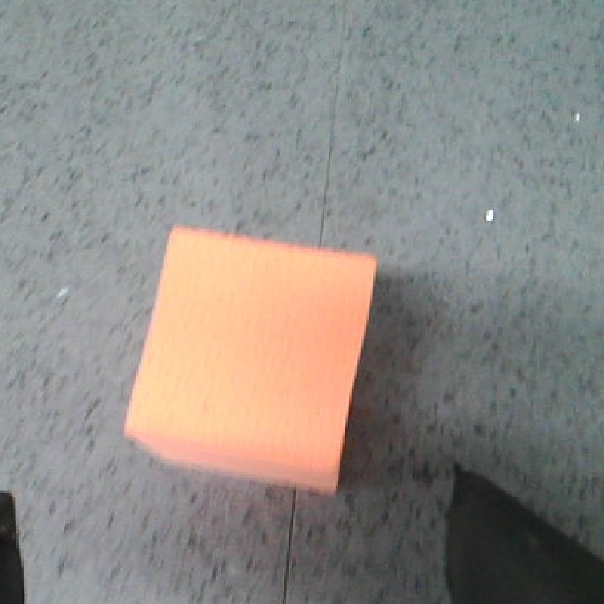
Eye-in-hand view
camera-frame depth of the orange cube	199 mm.
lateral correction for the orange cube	Right 3 mm.
